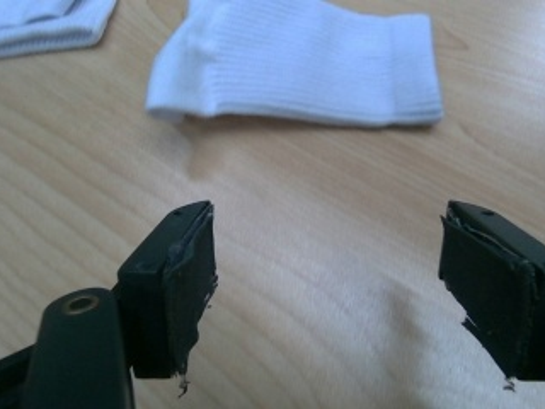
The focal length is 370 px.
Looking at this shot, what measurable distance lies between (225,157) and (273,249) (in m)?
0.050

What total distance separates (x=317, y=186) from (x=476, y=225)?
3.16 inches

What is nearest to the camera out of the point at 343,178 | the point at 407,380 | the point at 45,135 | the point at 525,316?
the point at 525,316

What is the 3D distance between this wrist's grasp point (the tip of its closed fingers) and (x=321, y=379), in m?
0.054

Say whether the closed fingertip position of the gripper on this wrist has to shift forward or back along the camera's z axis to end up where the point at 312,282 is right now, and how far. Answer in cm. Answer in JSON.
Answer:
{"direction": "forward", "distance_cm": 2.7}

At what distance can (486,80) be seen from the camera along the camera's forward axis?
0.173 m

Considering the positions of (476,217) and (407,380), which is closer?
(476,217)

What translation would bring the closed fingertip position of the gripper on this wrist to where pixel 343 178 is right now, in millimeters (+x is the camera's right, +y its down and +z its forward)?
(15, -18, 46)

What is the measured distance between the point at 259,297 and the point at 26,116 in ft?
0.512

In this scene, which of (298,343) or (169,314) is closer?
(169,314)

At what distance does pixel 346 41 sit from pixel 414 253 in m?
0.112

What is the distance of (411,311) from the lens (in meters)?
0.130

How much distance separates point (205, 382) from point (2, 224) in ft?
0.378

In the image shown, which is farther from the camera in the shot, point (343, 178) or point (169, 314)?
point (343, 178)

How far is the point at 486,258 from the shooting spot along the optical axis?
0.077m

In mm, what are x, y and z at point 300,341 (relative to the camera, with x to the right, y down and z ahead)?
(10, 48, 130)

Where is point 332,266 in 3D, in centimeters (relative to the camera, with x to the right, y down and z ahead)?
(2.3, 2.4, 14.0)

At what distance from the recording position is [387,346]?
0.125 m

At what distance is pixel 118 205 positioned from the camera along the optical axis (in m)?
0.165

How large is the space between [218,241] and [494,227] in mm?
102

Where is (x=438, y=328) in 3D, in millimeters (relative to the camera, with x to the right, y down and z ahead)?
(58, 43, 126)

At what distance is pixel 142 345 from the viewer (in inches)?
2.76

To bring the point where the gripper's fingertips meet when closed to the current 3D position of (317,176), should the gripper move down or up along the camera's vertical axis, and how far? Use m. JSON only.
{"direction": "up", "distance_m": 0.019}

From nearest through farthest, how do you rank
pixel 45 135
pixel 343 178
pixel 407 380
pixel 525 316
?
1. pixel 525 316
2. pixel 407 380
3. pixel 343 178
4. pixel 45 135

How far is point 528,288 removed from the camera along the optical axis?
0.065 meters

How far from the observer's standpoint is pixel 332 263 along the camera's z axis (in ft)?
0.463

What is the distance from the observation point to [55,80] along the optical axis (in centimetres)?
20.7
